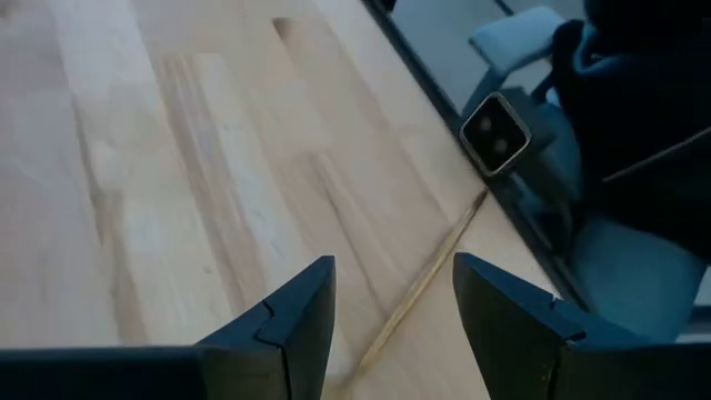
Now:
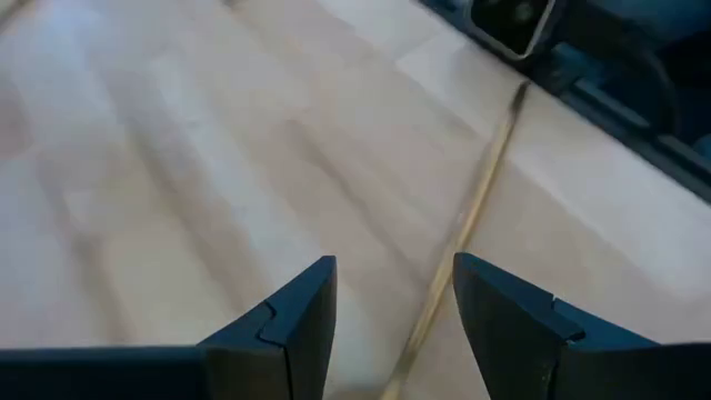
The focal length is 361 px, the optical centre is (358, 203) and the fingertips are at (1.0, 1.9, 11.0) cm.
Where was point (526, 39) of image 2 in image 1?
[497, 163]
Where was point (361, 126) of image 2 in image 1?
[364, 178]
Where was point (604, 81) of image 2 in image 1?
[536, 212]
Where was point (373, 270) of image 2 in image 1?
[352, 294]
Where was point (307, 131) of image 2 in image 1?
[321, 165]
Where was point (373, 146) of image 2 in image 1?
[370, 197]
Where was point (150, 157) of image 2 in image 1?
[183, 135]
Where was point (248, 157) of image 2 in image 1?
[269, 170]
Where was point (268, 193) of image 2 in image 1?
[280, 206]
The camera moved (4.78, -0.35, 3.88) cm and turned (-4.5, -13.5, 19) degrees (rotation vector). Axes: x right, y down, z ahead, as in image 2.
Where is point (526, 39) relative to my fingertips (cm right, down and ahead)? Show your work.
Same point in image 1: (497, 163)
Lens distortion: small
Corrected for the turn = (497, 163) rotated by (4.5, 13.5, -19) degrees = (579, 62)
Parallax in x = 579 − 526 = 53 px
Pixels from centre = 579 − 358 = 221 px
Depth = (focal length × move right − pixels from centre × move ahead) / parallax = (361 × 4.78 − 221 × 3.88) / 53 = (1725.58 − 857.48) / 53 = 868.1 / 53 = 16.4 cm
Right of the camera = (x − centre x) × depth / focal length = (526 − 358) × 16.4 / 361 = 7.6 cm
Down from the camera = (y − centre y) × depth / focal length = (39 − 203) × 16.4 / 361 = -7.5 cm
Offset = (right, down, depth) − fingertips = (7.6, -7.5, 16.4) − (1.0, 1.9, 11.0) = (6.6, -9.4, 5.4) cm
Is that point where the fingertips would close? no
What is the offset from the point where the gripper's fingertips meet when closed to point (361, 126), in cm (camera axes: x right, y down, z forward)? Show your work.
Same point in image 1: (364, 178)
Lens distortion: small
Corrected for the turn = (364, 178) rotated by (4.5, 13.5, -19) degrees = (436, 134)
Parallax in x = 436 − 361 = 75 px
Pixels from centre = 436 − 358 = 78 px
Depth = (focal length × move right − pixels from centre × move ahead) / parallax = (361 × 4.78 − 78 × 3.88) / 75 = (1725.58 − 302.64) / 75 = 1422.94 / 75 = 19.0 cm
Right of the camera = (x − centre x) × depth / focal length = (361 − 358) × 19.0 / 361 = 0.2 cm
Down from the camera = (y − centre y) × depth / focal length = (126 − 203) × 19.0 / 361 = -4.1 cm
Offset = (right, down, depth) − fingertips = (0.2, -4.1, 19.0) − (1.0, 1.9, 11.0) = (-0.8, -6.0, 8.0) cm
Is that point where the fingertips would close? no
